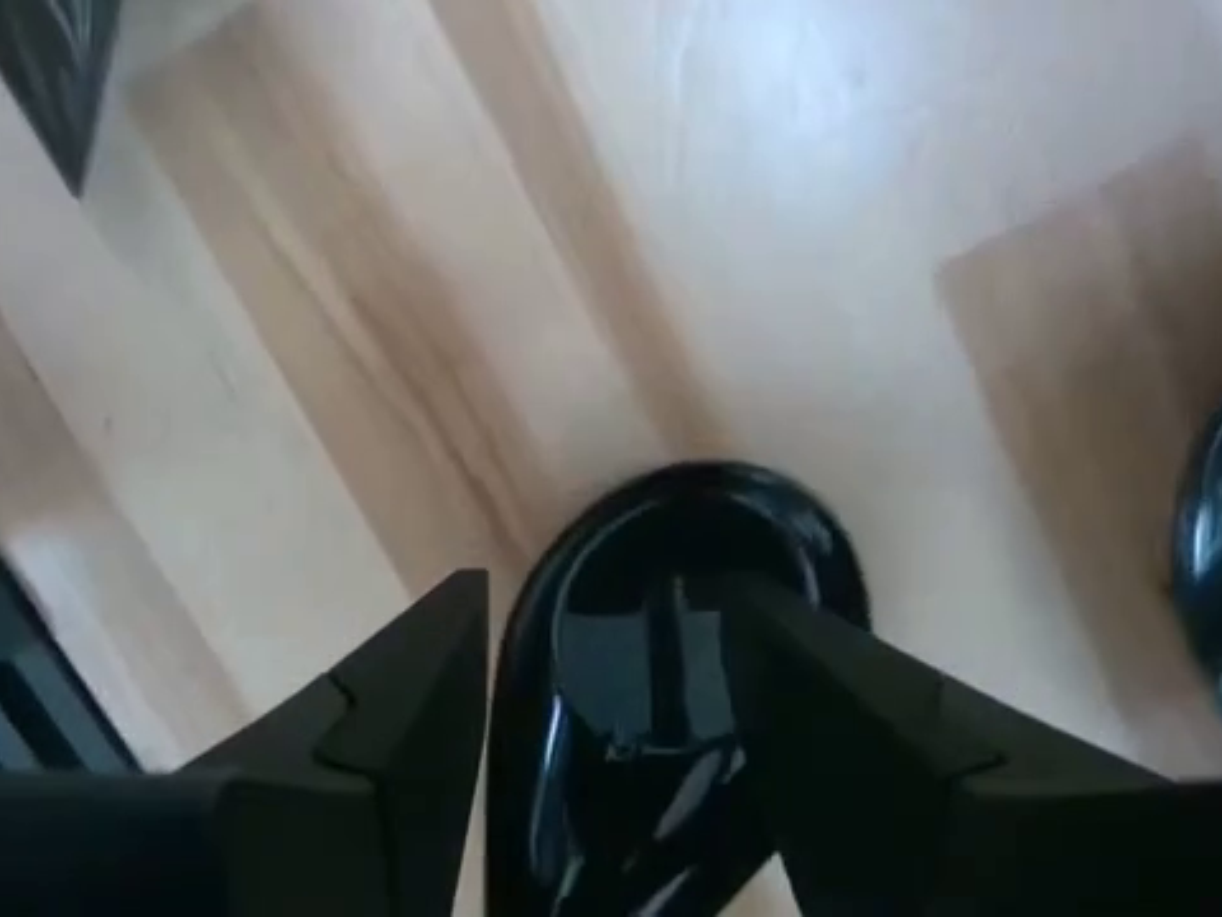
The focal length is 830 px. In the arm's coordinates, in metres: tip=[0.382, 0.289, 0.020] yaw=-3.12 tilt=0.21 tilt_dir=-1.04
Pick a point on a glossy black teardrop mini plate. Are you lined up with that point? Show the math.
Glossy black teardrop mini plate: at (668, 635)
Going straight down, the gripper lands at: (610, 585)
Gap right in the picture ≈ 0.009 m
Gap up in the picture ≈ -0.007 m
Picture right, in the arm's axes = (cos(yaw), sin(yaw)) = (cos(-3.12), sin(-3.12)) = (-1.000, -0.022)
Picture up, in the arm's axes = (-sin(yaw), cos(yaw)) = (0.022, -1.000)
Move = gap right × picture right + gap up × picture up = 0.009 × (-1.000, -0.022) + (-0.007) × (0.022, -1.000) = (-0.009, 0.007) m
New position = tip + move = (0.382, 0.289) + (-0.009, 0.007) = (0.373, 0.296) m
Length of the move = √((-0.009)² + 0.007²) = 0.011 m
Lined up (within 0.02 m)? 0.011 < 0.02, so yes
